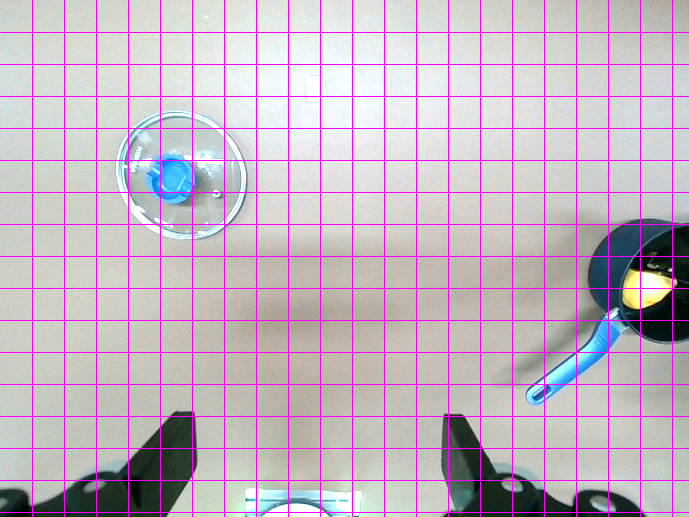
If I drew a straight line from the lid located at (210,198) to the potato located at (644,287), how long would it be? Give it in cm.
63.9
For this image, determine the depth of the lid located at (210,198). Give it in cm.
57.5
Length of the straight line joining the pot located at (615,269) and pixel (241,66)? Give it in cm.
57.3
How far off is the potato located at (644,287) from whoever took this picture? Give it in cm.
60.8
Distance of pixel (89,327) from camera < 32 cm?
Nope.
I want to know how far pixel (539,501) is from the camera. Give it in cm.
9.9
